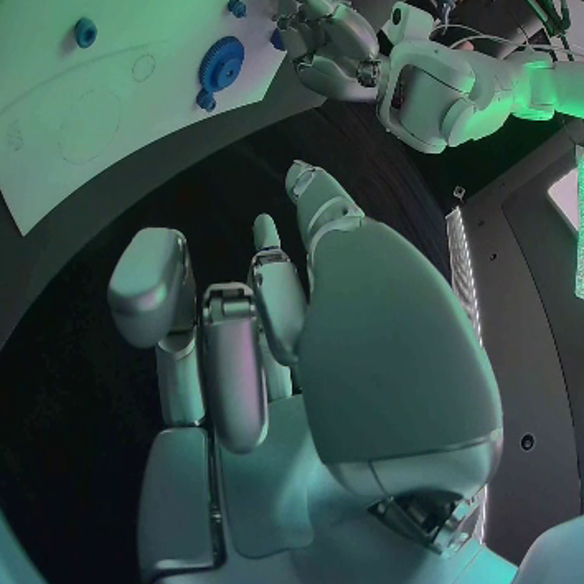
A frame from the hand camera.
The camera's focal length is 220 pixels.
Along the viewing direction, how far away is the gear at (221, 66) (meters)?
0.198 m
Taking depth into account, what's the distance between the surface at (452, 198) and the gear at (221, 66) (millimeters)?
3369 mm
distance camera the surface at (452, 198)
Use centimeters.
247.6 cm
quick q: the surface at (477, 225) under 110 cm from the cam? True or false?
false
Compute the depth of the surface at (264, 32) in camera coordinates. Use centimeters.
21.6 cm
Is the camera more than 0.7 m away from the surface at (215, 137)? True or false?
false
